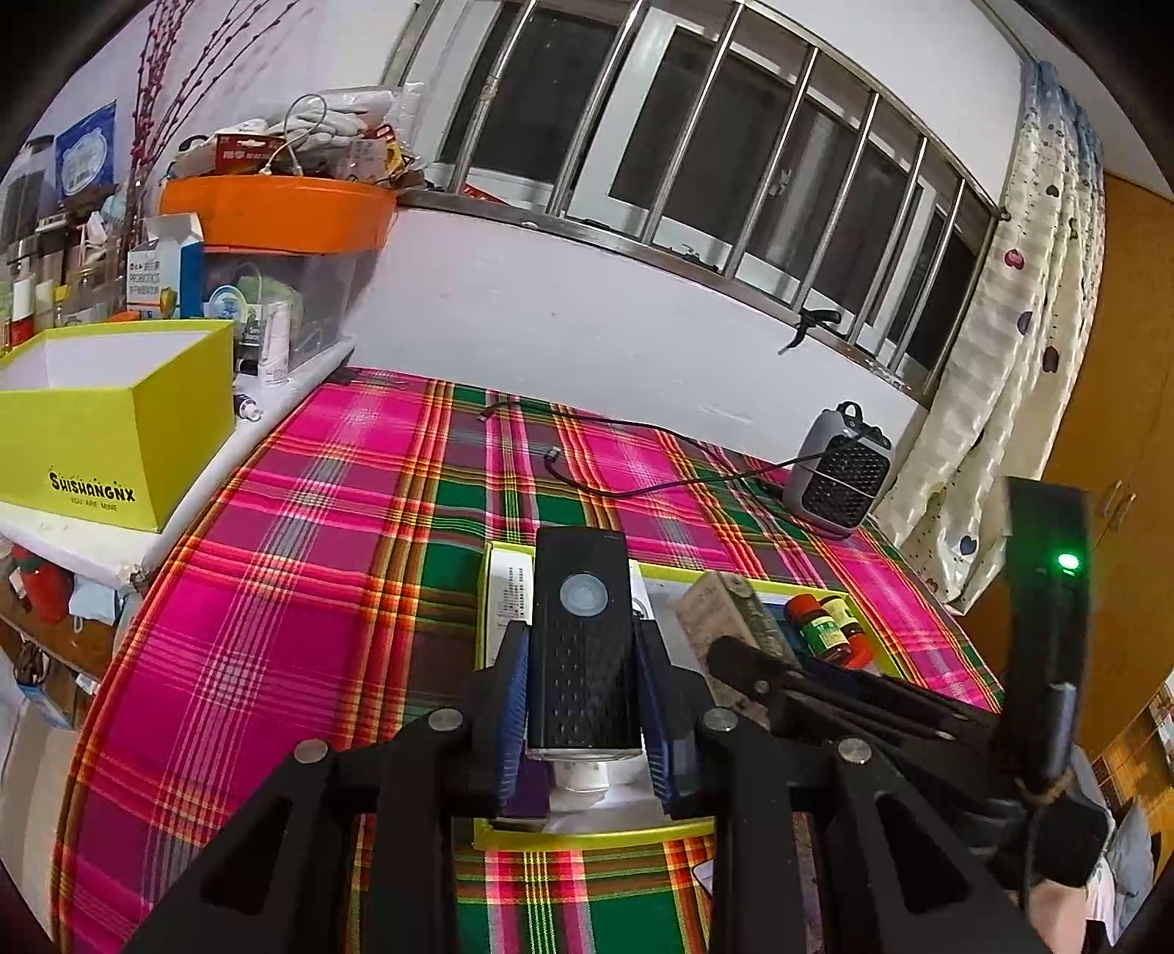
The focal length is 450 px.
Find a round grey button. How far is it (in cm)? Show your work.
Position in the image: (585, 594)
Edge pixels: (566, 578), (600, 612)
Span in the image = sqrt((600 - 566)**2 + (612 - 578)**2) = 48 px
Actual span ~ 1.3 cm
Distance = focal length * actual span / span in the image = 450 * 1.3 / 48 = 12.2 cm
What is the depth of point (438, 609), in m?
0.230
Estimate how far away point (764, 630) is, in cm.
18.6
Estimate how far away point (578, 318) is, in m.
0.601
